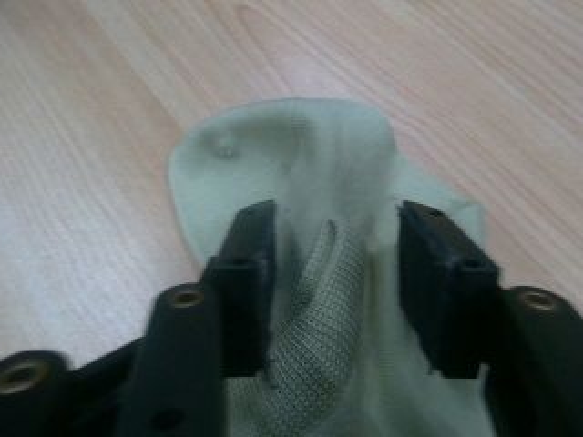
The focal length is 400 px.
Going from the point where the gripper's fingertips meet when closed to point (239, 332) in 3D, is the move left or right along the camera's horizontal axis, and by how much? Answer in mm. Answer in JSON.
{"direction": "left", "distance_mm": 20}

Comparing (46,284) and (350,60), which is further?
(350,60)

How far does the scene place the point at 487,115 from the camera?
0.135 m

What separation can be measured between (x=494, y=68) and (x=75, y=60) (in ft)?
0.492

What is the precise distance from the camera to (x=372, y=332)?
86 mm

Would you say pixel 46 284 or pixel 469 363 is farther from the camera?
pixel 46 284

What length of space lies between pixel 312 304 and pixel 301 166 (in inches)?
1.40

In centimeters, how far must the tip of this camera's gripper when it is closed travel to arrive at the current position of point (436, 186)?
3.8

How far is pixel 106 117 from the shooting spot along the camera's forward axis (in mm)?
131

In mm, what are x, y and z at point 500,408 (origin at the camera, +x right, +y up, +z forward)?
(35, -32, 65)

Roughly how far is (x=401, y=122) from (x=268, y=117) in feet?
0.166

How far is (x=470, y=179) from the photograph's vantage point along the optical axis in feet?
0.413

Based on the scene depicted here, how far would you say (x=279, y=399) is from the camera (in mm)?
78

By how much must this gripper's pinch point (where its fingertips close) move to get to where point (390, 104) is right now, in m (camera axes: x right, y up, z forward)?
(0.024, 0.048, 0.024)

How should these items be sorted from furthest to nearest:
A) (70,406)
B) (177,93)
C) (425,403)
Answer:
(177,93)
(425,403)
(70,406)

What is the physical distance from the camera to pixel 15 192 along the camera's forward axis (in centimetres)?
12.0

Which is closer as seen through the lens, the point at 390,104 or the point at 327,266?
the point at 327,266

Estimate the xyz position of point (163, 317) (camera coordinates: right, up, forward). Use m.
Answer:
(-0.020, -0.016, 0.062)

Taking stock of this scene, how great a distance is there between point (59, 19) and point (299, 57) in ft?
0.295

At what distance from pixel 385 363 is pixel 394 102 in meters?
0.090

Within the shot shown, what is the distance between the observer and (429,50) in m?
0.145

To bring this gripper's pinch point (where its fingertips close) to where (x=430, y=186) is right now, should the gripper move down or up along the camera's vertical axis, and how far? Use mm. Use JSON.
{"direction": "up", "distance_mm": 18}

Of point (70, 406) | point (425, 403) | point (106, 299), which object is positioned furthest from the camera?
point (106, 299)

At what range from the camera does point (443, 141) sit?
0.429ft

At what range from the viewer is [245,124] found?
110 mm

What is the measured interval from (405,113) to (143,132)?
8.8cm

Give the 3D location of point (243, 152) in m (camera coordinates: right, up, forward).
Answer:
(-0.013, 0.018, 0.106)
